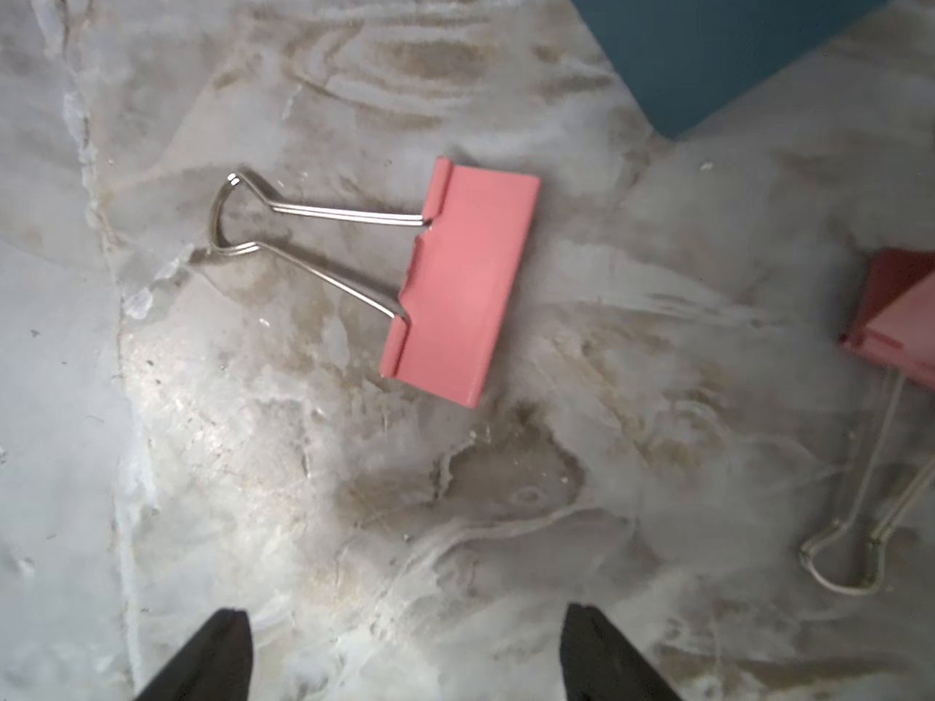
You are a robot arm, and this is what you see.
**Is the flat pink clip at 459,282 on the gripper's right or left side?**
right

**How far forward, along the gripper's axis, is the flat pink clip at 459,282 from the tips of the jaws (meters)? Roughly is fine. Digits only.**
0.05

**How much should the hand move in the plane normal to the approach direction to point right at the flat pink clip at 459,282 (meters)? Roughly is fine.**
0.01 right, 0.05 up

